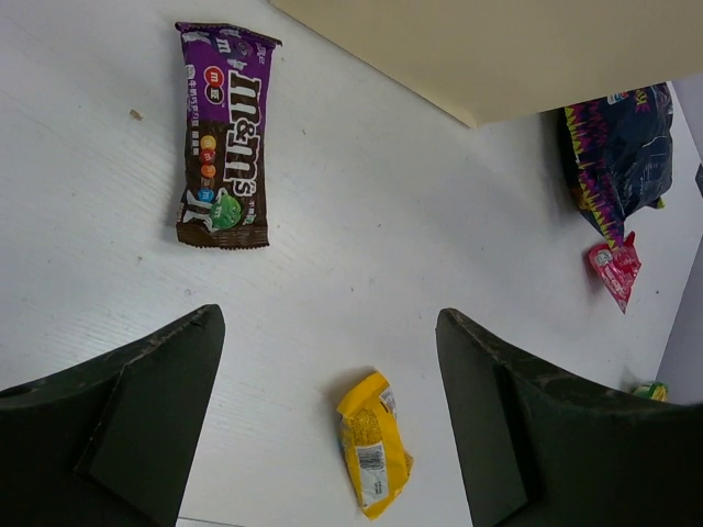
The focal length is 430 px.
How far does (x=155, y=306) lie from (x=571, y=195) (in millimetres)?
464

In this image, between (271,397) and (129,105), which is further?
(271,397)

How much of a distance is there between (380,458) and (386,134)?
253 millimetres

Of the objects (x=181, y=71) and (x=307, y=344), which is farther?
(x=307, y=344)

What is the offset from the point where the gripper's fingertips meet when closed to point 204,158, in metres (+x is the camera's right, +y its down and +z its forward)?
(-0.072, -0.078, 0.092)

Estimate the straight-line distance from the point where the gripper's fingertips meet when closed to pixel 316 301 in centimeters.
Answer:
17.0

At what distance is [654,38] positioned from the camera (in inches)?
9.13

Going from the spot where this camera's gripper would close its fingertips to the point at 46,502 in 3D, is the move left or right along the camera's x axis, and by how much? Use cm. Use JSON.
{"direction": "left", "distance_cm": 4.1}

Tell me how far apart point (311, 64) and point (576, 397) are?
0.922 ft

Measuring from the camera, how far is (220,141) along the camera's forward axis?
0.24 m

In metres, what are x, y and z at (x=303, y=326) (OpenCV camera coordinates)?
(-0.029, 0.043, 0.315)

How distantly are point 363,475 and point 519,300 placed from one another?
25.0cm

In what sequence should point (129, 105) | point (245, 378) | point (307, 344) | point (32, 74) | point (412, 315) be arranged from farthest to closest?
point (412, 315)
point (307, 344)
point (245, 378)
point (129, 105)
point (32, 74)

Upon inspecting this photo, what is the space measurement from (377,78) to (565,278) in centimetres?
34.6

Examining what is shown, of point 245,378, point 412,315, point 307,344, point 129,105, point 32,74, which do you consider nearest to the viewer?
point 32,74

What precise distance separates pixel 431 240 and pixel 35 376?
296 mm

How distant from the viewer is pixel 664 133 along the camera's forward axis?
1.532ft

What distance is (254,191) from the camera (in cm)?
26.7

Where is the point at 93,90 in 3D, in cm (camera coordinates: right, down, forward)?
(-13.1, -9.3, 22.4)

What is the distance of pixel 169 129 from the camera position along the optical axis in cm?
24.7

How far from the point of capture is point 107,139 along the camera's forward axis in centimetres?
23.0

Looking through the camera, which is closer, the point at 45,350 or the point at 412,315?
the point at 45,350

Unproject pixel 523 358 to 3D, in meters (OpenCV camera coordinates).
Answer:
(0.040, 0.020, 0.096)

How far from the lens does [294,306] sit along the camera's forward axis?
12.17 inches

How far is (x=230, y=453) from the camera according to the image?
294mm

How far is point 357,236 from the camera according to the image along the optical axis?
33.3 cm

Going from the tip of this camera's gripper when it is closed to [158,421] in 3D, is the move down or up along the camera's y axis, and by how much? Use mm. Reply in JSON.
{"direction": "down", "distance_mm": 19}
